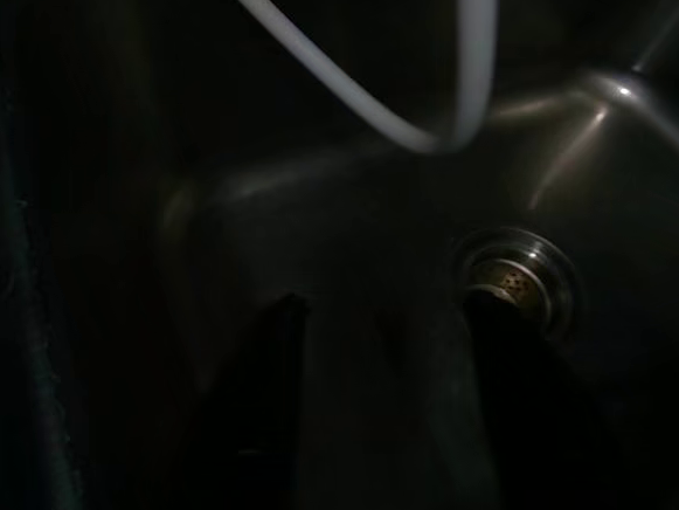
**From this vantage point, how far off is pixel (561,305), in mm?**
339 millimeters

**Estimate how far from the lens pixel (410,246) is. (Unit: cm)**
34.4 centimeters

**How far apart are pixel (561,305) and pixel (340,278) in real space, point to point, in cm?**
16.1 centimeters

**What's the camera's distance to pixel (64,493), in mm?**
84 millimeters

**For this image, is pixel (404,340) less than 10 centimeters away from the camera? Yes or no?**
no

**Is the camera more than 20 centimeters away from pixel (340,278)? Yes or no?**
yes

